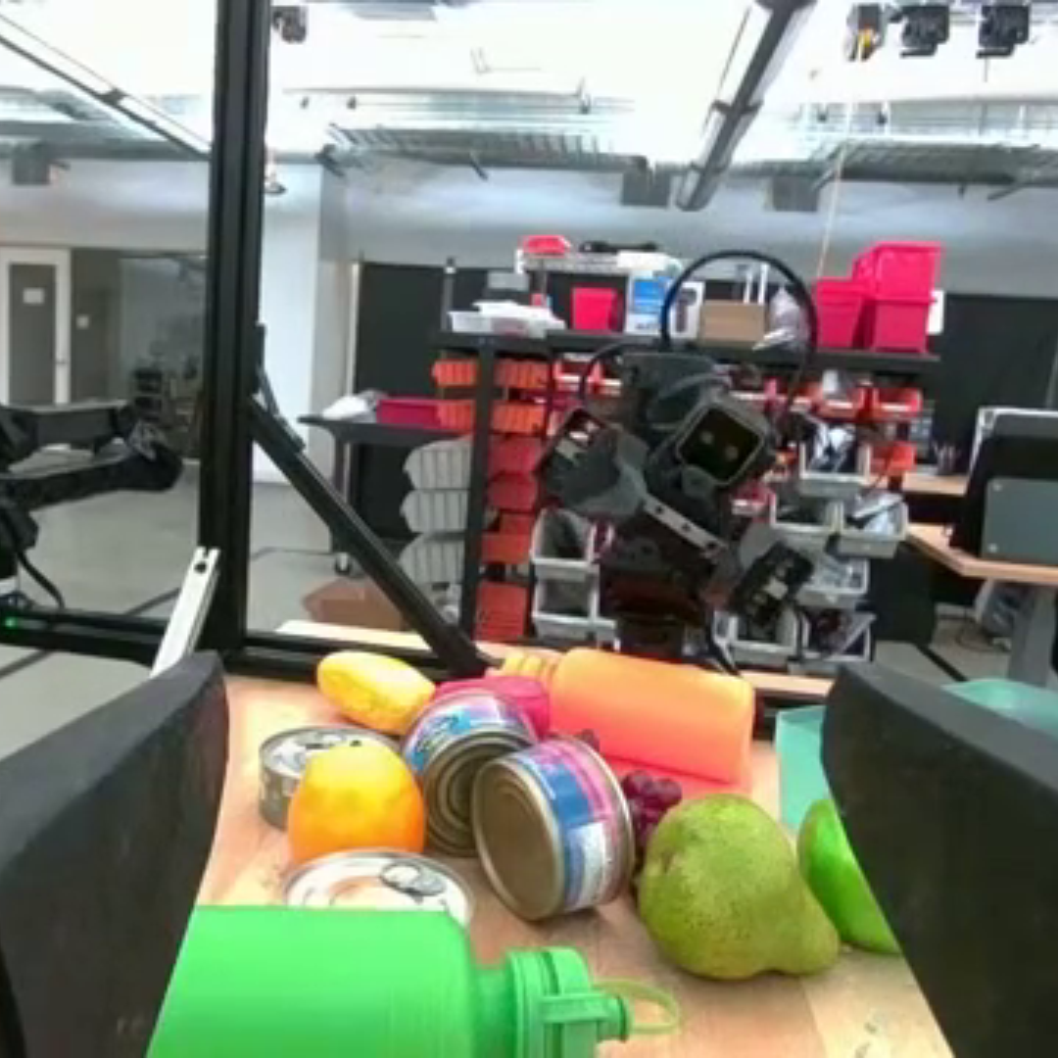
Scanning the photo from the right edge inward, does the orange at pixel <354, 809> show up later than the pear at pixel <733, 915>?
Yes.
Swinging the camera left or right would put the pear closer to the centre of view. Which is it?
Right.
